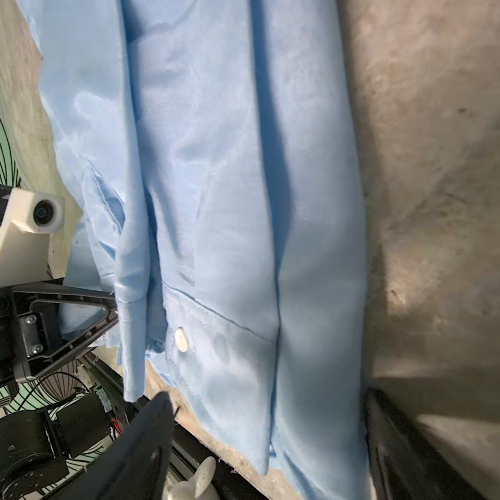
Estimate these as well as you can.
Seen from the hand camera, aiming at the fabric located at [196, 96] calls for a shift up.
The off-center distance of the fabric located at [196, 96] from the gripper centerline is 23 millimeters to the left.
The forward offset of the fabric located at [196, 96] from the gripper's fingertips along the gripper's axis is 48 millimeters.
